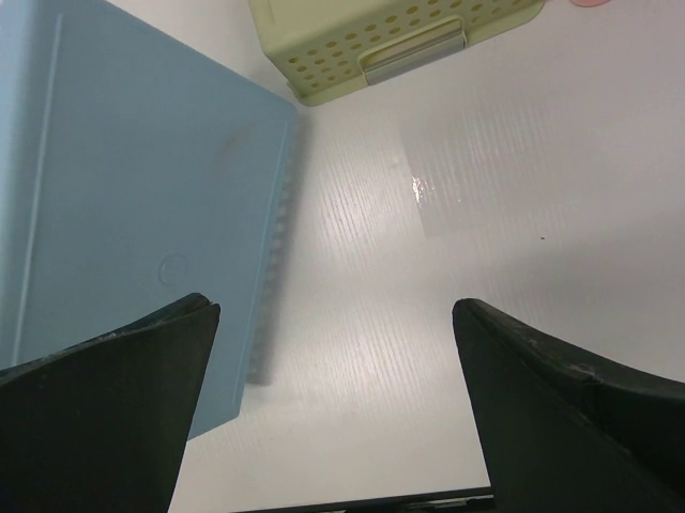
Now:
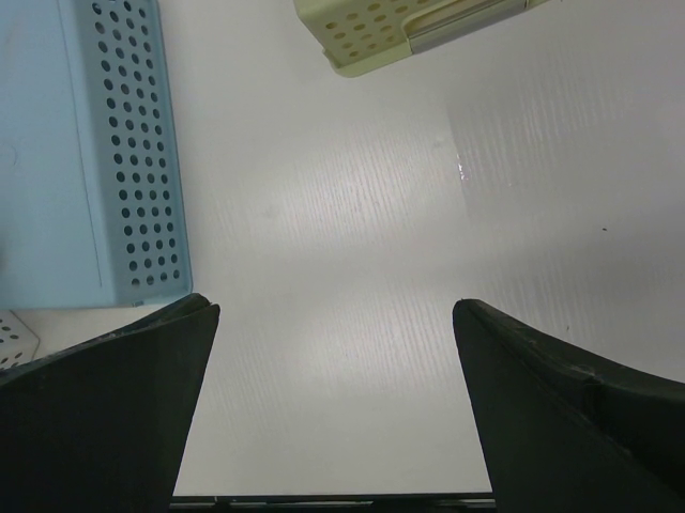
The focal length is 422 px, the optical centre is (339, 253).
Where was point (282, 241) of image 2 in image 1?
hidden
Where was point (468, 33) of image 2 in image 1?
[416, 67]
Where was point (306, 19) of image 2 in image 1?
[271, 54]
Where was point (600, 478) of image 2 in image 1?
on the gripper
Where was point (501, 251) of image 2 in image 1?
[454, 261]
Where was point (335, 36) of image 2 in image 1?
[297, 69]
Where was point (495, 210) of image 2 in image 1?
[447, 223]
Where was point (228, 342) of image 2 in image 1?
hidden
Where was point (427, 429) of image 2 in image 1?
[394, 433]
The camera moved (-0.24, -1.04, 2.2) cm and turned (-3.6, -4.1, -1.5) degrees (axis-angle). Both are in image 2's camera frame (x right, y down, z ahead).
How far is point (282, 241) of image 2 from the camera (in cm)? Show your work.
Same point in image 1: hidden, so can't triangulate
Estimated depth ≈ 36.7 cm
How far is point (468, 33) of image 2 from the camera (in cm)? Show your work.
Same point in image 1: (416, 67)
Lens distortion: small
Corrected for the turn = (416, 67) rotated by (3.6, 4.1, 1.5) degrees = (456, 34)
Disparity in x = 456 - 468 = -12 px
Pixels from centre = 456 - 339 = 117 px
Depth = (focal length · move right - pixels from centre · move ahead) / disparity = (422 · (-0.24) - 117 · 2.2) / (-12) = (-101.28 - 257.4) / (-12) = -358.68 / (-12) = 29.9 cm
